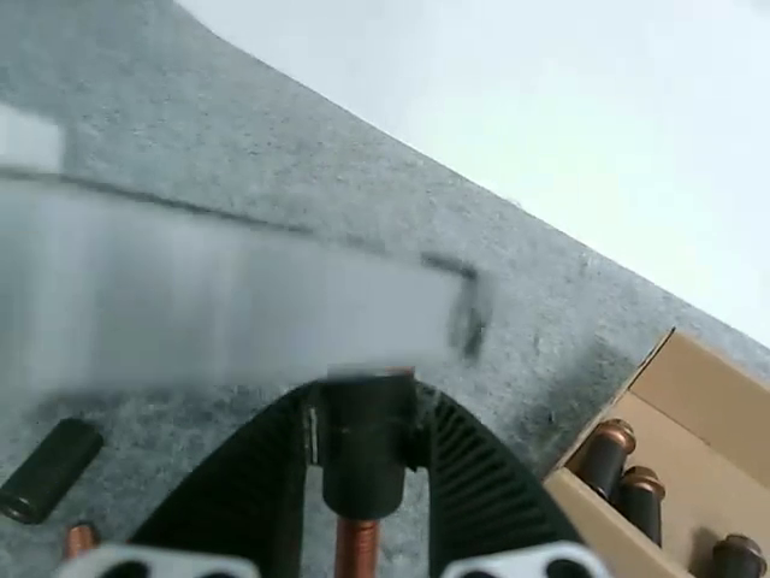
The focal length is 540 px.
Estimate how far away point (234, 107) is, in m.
0.475
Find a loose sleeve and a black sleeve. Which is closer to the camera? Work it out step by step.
Loose sleeve: at (47, 471), depth ≈ 18.5 cm
Black sleeve: at (365, 453), depth ≈ 11.5 cm
Compare the depths: 11.5 < 18.5
Closer: black sleeve
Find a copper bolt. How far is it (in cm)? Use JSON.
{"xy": [355, 543], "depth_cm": 12.2}
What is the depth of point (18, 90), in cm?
39.7
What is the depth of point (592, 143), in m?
0.430
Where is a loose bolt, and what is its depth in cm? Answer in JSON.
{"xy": [78, 535], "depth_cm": 18.3}
